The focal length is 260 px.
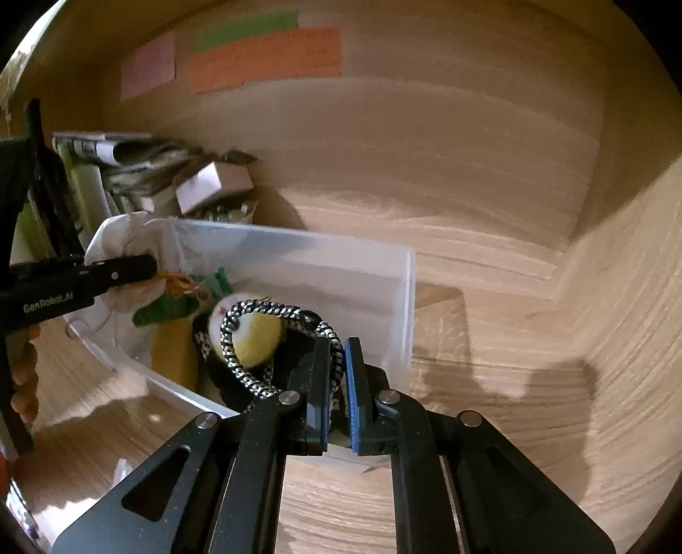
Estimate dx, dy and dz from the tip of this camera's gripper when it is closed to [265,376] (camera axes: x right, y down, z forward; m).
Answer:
(-0.043, 0.023, 0.024)

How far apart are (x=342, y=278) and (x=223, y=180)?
0.558 ft

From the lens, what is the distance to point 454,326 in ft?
0.77

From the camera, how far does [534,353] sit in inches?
7.94

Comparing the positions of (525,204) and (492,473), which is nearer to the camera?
(492,473)

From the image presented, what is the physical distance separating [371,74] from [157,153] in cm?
27.8

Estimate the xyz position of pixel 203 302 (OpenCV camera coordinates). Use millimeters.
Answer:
(-99, 16, 184)

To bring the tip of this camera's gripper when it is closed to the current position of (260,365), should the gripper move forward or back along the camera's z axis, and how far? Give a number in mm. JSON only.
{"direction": "forward", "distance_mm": 24}

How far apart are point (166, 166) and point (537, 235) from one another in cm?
45.4

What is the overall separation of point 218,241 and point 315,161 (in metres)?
0.14

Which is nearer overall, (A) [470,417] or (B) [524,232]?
(A) [470,417]

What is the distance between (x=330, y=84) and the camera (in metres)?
0.22

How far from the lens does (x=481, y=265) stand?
30.4 centimetres

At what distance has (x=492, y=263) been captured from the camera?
29.7 cm

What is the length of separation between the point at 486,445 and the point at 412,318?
0.322 ft

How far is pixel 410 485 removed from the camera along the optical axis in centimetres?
4.4

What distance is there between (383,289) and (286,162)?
0.631ft

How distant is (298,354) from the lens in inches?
6.30

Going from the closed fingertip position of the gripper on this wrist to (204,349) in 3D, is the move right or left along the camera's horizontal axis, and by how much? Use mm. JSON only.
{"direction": "left", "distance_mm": 86}

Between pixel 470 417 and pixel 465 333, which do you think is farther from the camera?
pixel 465 333

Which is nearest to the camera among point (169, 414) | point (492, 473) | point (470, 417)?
point (492, 473)

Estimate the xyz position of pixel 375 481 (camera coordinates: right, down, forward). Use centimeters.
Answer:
(2.7, 12.9, 13.2)

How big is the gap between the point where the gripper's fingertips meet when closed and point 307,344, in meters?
0.04

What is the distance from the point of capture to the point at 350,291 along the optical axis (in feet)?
0.79

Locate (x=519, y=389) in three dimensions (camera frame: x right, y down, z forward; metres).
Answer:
(0.165, 0.095, 0.175)

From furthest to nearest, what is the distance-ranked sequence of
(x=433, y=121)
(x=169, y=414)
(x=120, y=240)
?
(x=433, y=121) > (x=169, y=414) > (x=120, y=240)

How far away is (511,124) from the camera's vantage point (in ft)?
0.62
